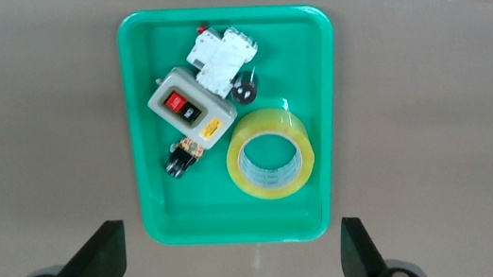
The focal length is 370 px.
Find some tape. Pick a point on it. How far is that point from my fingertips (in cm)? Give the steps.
Where the fingertips would meet: at (235, 225), depth ≈ 16.4 cm
Tape: at (262, 182), depth ≈ 48.3 cm
Forward = object depth − fingertip depth = 48.3 − 16.4 = 31.9 cm
Right of the fingertips ≈ 1.6 cm
Down from the fingertips ≈ 6.4 cm
Straight-line distance = √(forward² + right² + down²) = √(31.9² + 1.6² + 6.4²) = 32.6 cm
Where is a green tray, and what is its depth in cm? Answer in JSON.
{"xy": [199, 208], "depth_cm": 54.1}
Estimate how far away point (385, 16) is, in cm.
46.0
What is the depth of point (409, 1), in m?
0.46
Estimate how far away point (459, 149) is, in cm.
51.1
